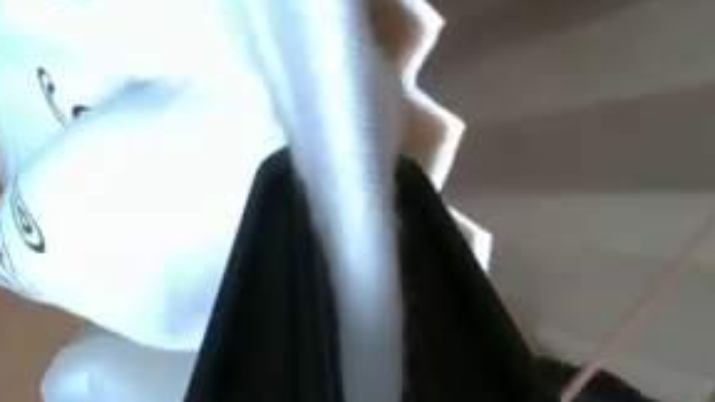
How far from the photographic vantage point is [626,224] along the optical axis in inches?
42.16

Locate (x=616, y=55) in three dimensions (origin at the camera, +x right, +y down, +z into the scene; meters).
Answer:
(0.307, -0.173, 0.988)

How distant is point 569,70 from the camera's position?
1071 mm

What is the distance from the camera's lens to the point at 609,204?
3.561ft

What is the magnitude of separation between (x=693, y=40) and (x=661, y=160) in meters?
0.16

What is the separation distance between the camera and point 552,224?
1.21 m

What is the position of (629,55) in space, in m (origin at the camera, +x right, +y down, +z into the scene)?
(0.316, -0.170, 0.972)

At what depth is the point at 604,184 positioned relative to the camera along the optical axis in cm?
108.1

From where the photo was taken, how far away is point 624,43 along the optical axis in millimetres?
974

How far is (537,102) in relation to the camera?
115.0 centimetres

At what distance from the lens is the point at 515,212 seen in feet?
4.20

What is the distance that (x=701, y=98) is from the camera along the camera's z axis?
35.40 inches

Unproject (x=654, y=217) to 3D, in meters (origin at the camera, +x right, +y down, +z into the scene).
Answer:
(0.362, 0.020, 1.021)
